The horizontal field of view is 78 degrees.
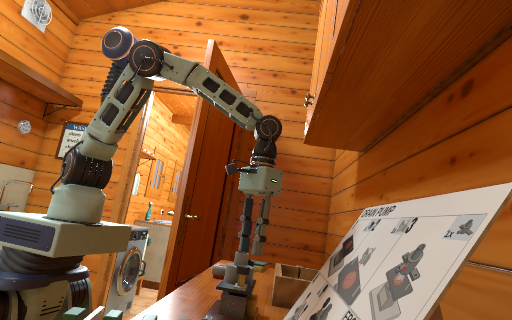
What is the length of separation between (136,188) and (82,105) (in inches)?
63.67

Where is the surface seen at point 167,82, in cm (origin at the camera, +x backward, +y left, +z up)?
(-258.6, 72.6, 63.5)

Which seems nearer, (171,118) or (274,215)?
(274,215)

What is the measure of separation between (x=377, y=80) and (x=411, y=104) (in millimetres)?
186

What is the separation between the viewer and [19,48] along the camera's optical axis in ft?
7.360

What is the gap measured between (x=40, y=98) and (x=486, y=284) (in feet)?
9.631

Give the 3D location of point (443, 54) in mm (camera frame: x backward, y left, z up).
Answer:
(-672, -400, 225)

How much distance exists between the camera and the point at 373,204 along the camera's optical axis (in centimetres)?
124.7

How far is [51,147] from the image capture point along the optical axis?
2.554 metres

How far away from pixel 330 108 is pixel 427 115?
30.1 cm

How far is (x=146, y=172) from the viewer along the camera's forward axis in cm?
458.0

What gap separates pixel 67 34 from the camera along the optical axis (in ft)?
8.785

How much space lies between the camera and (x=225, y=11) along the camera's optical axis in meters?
2.694

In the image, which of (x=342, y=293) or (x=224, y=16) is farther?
(x=224, y=16)

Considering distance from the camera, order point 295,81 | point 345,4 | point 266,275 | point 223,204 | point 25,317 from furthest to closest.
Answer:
1. point 295,81
2. point 223,204
3. point 266,275
4. point 25,317
5. point 345,4

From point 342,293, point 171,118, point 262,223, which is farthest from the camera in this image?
point 171,118

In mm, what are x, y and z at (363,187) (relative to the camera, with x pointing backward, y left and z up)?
(-1437, -490, -125)

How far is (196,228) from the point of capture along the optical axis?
183.5 cm

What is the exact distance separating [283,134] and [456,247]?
2212mm

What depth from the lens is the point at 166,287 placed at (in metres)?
1.499

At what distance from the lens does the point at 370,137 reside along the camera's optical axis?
1303 mm

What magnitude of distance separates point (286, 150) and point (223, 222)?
72.4cm

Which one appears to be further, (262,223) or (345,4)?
(262,223)
